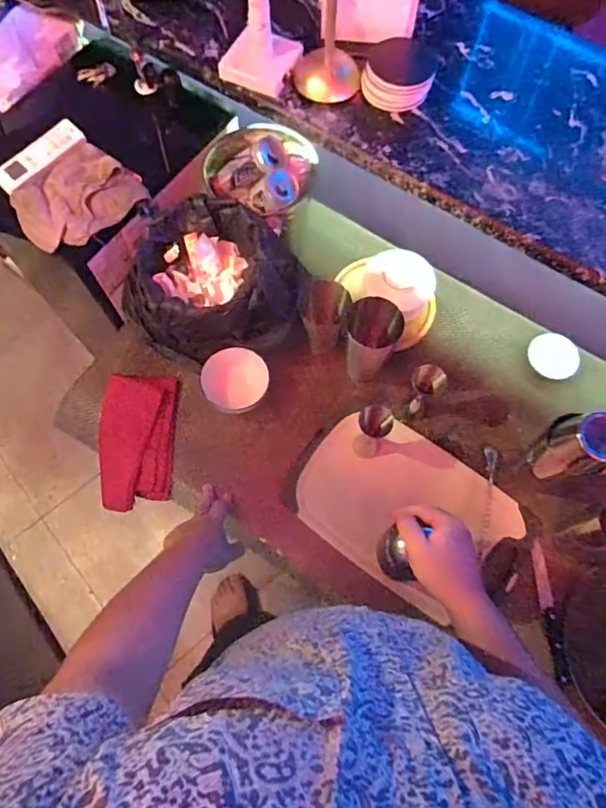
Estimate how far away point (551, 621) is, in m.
0.854
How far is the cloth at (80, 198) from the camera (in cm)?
86.2
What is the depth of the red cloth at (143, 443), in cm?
94.3
